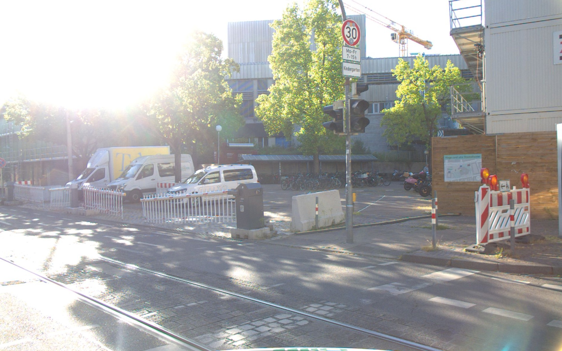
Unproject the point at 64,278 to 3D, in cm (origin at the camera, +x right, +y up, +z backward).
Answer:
(-361, -164, -771)

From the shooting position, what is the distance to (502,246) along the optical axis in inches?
372

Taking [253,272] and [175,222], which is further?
[175,222]

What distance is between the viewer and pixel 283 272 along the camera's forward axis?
7894 mm

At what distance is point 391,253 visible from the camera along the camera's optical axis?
375 inches

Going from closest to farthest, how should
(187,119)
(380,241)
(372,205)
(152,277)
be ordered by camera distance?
(152,277)
(380,241)
(372,205)
(187,119)

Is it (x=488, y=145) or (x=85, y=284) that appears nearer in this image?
(x=85, y=284)

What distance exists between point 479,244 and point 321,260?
301 cm

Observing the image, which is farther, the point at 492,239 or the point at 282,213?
the point at 282,213

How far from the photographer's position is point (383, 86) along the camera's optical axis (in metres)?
62.5

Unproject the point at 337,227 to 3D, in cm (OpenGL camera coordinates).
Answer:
(150, -148, -1348)

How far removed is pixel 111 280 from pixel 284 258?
3.42 metres

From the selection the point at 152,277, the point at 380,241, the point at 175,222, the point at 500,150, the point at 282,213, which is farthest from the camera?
the point at 282,213

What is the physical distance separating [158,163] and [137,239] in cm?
1560

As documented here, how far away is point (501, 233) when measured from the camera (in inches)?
371

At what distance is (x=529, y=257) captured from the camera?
8058 millimetres

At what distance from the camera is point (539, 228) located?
1162cm

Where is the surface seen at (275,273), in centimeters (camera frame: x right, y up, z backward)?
(-16, -158, -776)

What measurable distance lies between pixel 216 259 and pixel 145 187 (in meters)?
18.9

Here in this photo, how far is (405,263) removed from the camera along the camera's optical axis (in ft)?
28.2

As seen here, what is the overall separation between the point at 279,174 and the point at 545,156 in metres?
37.4

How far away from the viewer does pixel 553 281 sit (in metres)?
6.88

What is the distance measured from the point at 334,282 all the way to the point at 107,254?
17.9 ft
